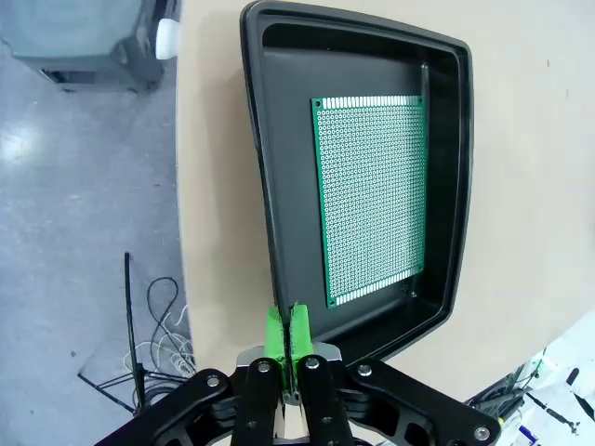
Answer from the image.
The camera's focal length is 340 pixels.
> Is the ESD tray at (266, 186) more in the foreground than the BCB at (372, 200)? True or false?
true
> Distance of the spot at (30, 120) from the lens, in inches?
It's about 29.8in away.
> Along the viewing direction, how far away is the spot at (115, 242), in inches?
Around 38.7in.
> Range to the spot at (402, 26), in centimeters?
13.1cm from the camera.
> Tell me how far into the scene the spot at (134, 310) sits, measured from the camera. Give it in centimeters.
Estimated at 107.7cm.
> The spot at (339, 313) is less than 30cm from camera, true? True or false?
true
